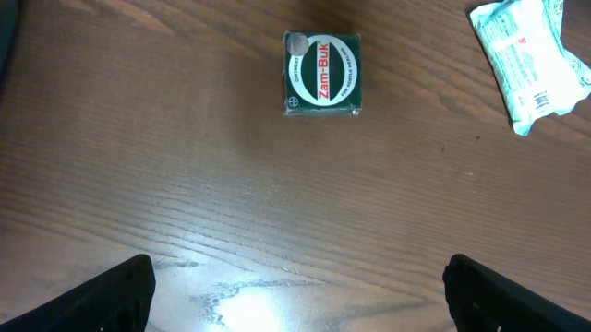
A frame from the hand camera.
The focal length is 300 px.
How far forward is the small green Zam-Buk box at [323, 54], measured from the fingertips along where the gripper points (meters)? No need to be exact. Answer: roughly 0.18 m
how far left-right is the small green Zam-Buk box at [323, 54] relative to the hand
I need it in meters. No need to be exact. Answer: right by 0.02 m
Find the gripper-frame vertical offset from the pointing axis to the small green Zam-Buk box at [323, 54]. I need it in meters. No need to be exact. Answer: up by 0.05 m
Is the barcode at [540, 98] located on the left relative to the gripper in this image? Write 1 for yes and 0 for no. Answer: 0
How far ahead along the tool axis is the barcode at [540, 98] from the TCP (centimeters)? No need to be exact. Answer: roughly 20 cm
